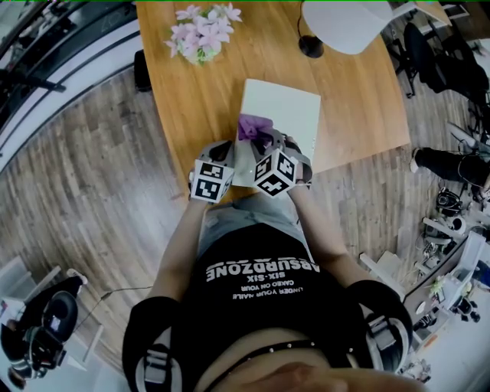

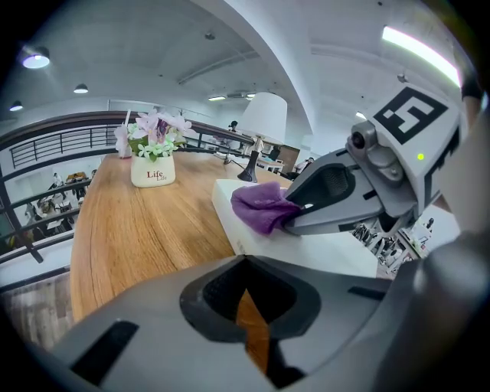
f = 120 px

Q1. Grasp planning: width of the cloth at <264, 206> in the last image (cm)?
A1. Somewhere near 7.0cm.

